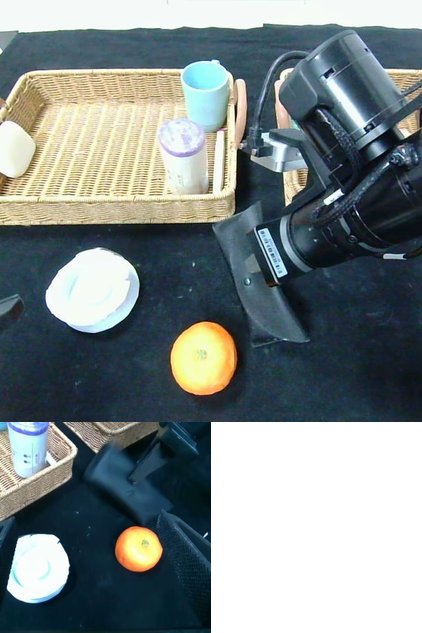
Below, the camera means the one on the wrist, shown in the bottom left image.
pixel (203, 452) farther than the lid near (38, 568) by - 284 millimeters
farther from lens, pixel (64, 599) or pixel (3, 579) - pixel (64, 599)
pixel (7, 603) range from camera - 261 millimeters
